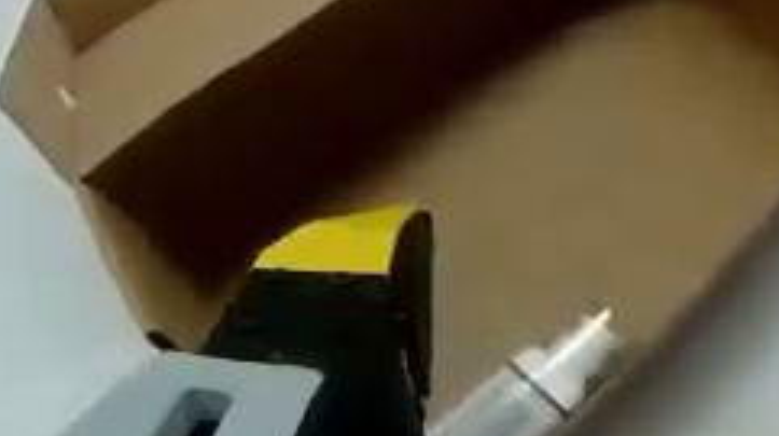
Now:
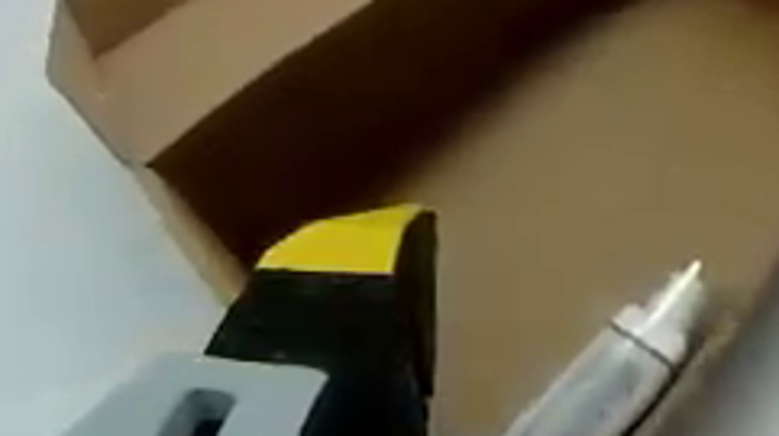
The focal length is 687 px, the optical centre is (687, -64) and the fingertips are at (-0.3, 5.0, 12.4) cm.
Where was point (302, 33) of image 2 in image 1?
[246, 47]
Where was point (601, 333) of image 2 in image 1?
[499, 372]
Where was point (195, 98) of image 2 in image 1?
[136, 113]
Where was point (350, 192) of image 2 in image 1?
[297, 203]
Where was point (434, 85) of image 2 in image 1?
[379, 102]
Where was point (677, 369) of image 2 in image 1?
[568, 413]
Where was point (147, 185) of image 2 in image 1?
[82, 200]
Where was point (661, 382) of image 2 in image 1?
[550, 424]
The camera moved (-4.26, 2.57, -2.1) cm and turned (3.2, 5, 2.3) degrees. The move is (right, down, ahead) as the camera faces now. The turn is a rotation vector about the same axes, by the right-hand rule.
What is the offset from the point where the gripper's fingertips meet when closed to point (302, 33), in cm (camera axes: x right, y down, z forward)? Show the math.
Same point in image 1: (246, 47)
Lens distortion: too large to triangulate
Estimated depth ≈ 20.0 cm
Right of the camera ≈ -12.8 cm
Down from the camera ≈ 3.2 cm
From the fingertips = (right, down, depth) - fingertips = (-12.8, 3.2, 20.0) - (-0.3, 5.0, 12.4) = (-12.5, -1.8, 7.6) cm
Between the fingers? no
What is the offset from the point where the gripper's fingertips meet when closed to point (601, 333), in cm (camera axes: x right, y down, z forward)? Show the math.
Same point in image 1: (499, 372)
Lens distortion: too large to triangulate
Estimated depth ≈ 19.8 cm
Right of the camera ≈ -2.9 cm
Down from the camera ≈ 13.2 cm
From the fingertips = (right, down, depth) - fingertips = (-2.9, 13.2, 19.8) - (-0.3, 5.0, 12.4) = (-2.6, 8.2, 7.4) cm
Between the fingers? no
